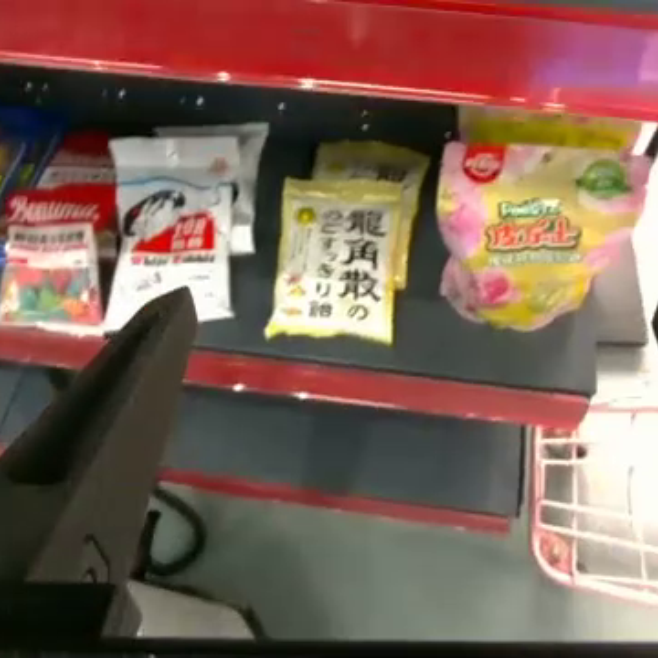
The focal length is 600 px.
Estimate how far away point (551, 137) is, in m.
0.554
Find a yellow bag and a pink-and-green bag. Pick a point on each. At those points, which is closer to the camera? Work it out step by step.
Yellow bag: pixel (340, 247), depth ≈ 66.6 cm
Pink-and-green bag: pixel (552, 231), depth ≈ 53.9 cm
Compare the depths: 53.9 < 66.6
Closer to the camera: pink-and-green bag
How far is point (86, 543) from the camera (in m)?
0.077
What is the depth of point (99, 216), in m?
0.652
